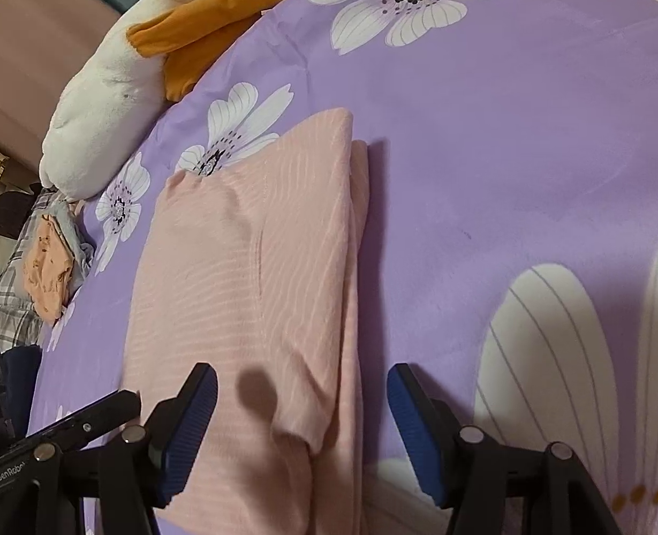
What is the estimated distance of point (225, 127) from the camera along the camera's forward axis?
38.5cm

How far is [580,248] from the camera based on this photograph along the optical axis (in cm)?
9.5

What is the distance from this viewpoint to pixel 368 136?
0.658 feet

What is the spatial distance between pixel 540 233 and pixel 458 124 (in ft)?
0.28

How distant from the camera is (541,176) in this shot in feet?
0.38

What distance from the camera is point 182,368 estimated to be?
143mm

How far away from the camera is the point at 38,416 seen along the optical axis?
445mm

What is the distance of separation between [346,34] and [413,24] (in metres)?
0.09

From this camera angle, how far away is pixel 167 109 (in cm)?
45.0

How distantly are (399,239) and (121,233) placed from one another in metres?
0.51

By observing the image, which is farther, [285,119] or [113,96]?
[113,96]

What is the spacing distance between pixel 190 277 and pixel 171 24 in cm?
39.4

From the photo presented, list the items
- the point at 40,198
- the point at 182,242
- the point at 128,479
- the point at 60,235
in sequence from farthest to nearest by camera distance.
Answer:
the point at 40,198
the point at 60,235
the point at 182,242
the point at 128,479

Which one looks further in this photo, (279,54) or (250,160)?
(279,54)

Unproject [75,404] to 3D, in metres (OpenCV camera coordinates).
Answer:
(-0.336, 0.180, 0.312)

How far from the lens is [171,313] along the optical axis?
0.17m

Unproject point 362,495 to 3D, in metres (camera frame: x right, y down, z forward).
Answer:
(0.014, 0.084, 0.100)

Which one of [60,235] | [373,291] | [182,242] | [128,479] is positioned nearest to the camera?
[128,479]

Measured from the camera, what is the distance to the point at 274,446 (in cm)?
10.6

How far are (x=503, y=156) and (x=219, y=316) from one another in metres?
0.15

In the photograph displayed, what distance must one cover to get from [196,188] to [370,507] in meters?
0.23

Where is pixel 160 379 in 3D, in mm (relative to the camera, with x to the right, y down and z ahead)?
(-90, 60, 153)

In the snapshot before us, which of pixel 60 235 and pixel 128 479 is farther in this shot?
pixel 60 235
